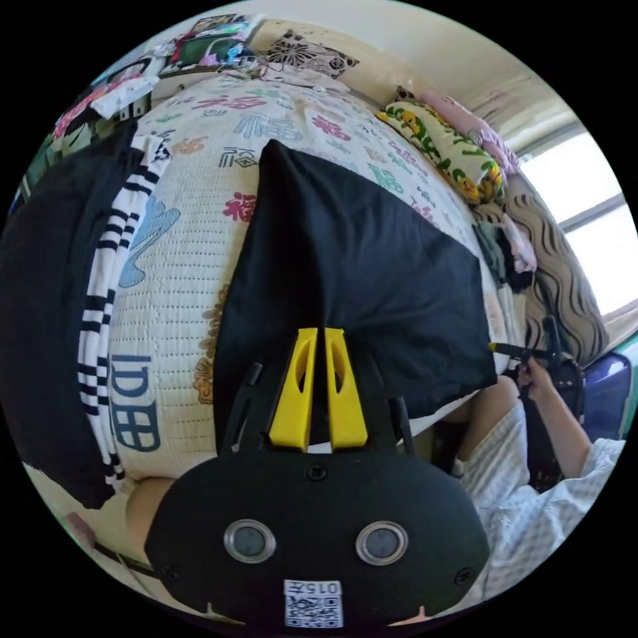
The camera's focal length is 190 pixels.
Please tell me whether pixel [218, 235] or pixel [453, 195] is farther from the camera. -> Pixel [453, 195].
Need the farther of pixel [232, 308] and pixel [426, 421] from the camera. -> Pixel [426, 421].
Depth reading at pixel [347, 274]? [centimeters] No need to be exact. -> 22 centimeters.
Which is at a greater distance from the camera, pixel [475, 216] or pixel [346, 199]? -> Pixel [475, 216].
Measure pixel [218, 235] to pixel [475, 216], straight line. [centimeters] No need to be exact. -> 146 centimeters.
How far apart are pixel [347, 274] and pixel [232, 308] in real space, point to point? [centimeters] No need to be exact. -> 14 centimeters.
